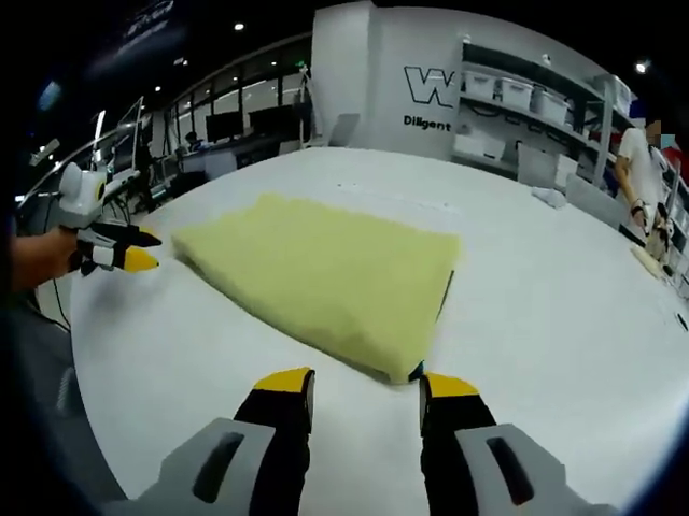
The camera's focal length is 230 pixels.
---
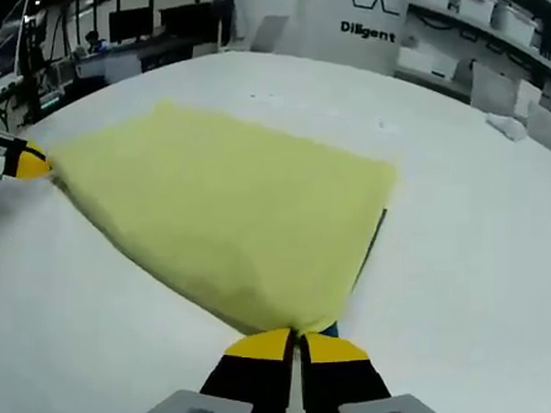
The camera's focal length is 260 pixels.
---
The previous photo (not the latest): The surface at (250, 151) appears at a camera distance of one thousand eight hundred thirty millimetres.
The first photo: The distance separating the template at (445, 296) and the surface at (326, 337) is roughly one hundred twenty-three millimetres.
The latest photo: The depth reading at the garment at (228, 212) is one hundred eighty-eight millimetres.
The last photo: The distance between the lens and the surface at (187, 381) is one hundred eight millimetres.
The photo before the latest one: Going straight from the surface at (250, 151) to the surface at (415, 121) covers one thousand seven hundred eighty-seven millimetres.
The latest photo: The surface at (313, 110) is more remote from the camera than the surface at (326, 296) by two hundred sixty-four millimetres.
